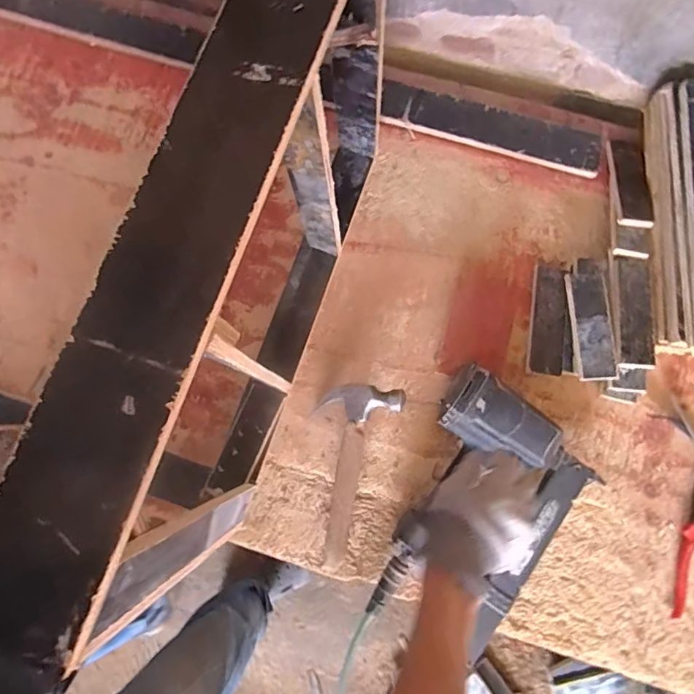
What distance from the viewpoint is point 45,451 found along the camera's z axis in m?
0.294

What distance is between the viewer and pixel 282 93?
1.074 feet

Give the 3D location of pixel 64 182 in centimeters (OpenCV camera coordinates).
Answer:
(-44.0, -25.8, 74.7)

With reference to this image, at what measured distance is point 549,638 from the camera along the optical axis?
2.068 feet

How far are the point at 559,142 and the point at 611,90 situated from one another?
13.8 cm

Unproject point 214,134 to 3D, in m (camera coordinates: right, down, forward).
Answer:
(-0.092, -0.148, 0.326)

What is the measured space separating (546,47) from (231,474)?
79.3cm

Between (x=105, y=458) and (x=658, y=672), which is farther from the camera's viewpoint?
(x=658, y=672)

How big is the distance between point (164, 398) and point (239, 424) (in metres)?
0.382

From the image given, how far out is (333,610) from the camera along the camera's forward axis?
1.244m

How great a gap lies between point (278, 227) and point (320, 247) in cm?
8.8

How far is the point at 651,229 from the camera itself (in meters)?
0.654

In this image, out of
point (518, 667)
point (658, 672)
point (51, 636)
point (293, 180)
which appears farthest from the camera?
point (518, 667)

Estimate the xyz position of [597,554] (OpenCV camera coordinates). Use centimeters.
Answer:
(34.3, 28.2, 64.1)

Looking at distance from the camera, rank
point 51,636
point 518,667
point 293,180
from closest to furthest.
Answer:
point 51,636 < point 293,180 < point 518,667

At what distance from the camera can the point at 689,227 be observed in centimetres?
60.4

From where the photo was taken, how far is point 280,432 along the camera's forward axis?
68.2cm

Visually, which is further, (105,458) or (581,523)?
(581,523)

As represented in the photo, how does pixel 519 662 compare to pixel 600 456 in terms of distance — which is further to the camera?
pixel 519 662

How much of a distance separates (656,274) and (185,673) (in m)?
0.858

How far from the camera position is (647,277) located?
64.7 cm

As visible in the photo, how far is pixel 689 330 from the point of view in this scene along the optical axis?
1.909ft

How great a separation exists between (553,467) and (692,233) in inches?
14.23
